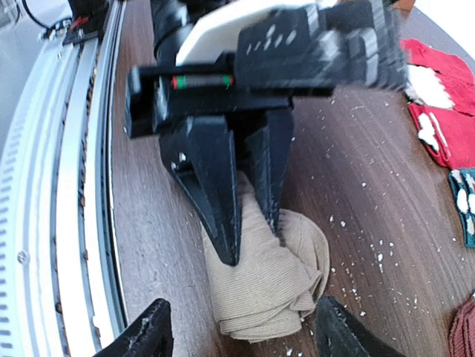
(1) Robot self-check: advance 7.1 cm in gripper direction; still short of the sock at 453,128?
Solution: Yes.
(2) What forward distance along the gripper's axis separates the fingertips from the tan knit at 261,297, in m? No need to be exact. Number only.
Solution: 0.02
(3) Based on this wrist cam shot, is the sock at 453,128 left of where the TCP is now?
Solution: No.
